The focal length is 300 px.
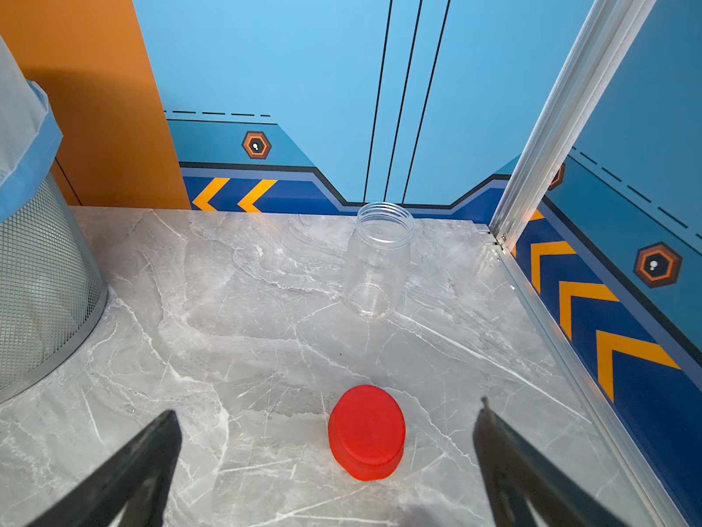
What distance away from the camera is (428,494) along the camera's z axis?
0.267 meters

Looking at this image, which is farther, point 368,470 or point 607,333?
point 607,333

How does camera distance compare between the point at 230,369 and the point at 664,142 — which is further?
the point at 664,142

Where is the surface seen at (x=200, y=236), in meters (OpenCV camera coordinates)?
(-0.247, -0.041, 0.462)

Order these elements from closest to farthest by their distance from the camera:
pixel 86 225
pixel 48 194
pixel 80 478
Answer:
pixel 80 478
pixel 48 194
pixel 86 225

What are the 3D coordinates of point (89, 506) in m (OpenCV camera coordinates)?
(-0.054, 0.047, 0.057)

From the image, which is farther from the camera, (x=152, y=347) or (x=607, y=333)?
(x=607, y=333)

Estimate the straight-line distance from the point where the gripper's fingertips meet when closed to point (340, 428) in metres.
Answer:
0.191

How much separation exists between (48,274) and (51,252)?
0.020 metres

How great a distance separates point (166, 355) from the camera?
320 mm

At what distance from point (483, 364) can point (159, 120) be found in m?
0.550

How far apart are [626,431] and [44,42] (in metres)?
0.858

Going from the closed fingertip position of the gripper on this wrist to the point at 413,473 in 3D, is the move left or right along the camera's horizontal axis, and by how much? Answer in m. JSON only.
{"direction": "right", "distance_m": 0.063}

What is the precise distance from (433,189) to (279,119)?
0.290 metres

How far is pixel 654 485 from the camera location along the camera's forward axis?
32.8 centimetres

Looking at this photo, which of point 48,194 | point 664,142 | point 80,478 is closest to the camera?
point 80,478

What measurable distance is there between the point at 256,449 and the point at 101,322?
24.6 centimetres

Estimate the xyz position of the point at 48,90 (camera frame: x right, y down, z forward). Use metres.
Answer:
(-0.438, -0.233, 0.386)

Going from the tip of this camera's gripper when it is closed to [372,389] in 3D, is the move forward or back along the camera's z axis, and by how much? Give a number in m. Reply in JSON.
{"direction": "forward", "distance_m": 0.197}

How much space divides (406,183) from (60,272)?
0.491 m

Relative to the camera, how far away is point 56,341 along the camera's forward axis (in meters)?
0.287

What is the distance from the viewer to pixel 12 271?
9.26 inches

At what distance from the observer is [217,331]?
349 mm

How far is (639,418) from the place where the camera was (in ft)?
1.208

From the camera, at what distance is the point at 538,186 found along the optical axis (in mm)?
511

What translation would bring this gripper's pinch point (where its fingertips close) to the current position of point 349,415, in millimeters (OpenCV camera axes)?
(5, 81, 179)

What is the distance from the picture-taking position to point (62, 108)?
1.319ft
